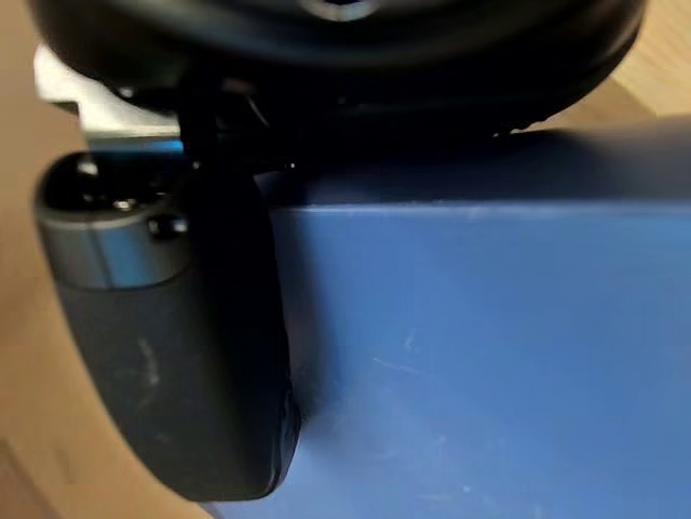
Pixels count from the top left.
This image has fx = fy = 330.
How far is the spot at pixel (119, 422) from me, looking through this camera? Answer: 6.8cm
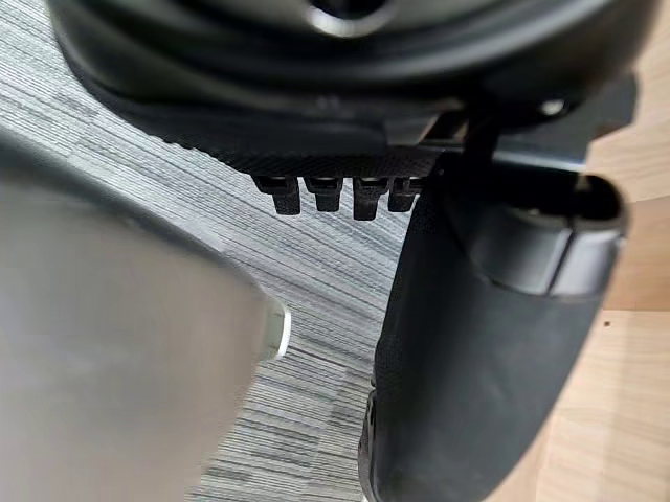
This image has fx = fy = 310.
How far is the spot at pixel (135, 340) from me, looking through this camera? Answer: 9.2cm
